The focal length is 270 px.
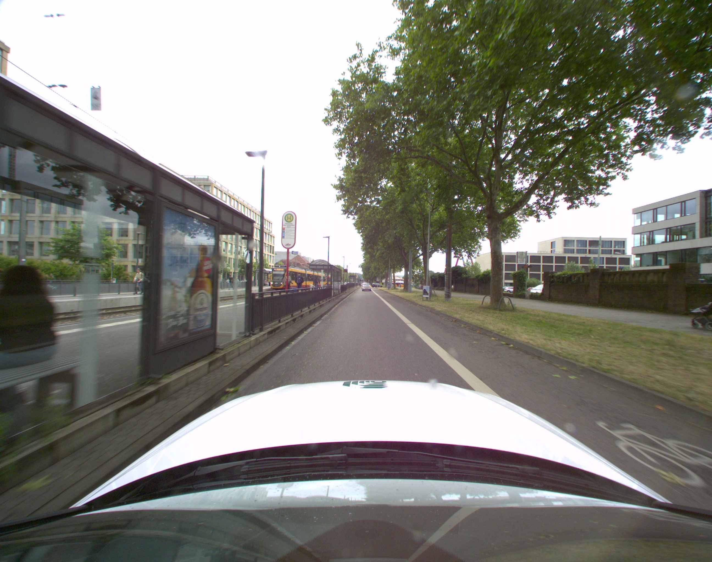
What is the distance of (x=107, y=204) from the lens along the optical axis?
8.60 ft

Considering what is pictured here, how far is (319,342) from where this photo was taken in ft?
22.8

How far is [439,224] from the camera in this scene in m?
25.0

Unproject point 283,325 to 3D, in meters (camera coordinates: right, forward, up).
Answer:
(-2.29, 7.88, -1.36)

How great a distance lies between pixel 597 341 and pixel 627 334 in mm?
2143

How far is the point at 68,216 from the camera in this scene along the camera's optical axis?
154 feet

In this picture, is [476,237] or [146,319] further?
[476,237]

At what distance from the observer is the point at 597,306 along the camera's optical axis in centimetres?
1745

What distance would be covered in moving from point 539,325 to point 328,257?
46.9ft

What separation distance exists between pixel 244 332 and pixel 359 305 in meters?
13.4

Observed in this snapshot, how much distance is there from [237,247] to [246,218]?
67 cm

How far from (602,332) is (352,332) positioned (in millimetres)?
7385

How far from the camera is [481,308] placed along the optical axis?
14.2 metres

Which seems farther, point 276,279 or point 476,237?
point 276,279

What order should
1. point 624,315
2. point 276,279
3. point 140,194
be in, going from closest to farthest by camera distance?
point 140,194 < point 624,315 < point 276,279

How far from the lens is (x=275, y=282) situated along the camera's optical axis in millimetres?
35486

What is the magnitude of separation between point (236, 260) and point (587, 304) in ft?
74.6

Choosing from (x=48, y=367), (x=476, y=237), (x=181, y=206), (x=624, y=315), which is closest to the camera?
(x=48, y=367)

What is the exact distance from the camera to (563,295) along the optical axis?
21026 mm

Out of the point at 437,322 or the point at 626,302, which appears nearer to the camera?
the point at 437,322

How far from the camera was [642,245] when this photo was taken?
157 ft

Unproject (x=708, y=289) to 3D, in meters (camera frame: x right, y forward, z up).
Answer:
(15.78, 12.09, -0.46)

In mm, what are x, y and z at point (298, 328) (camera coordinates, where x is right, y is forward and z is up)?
(-1965, 8336, -1515)
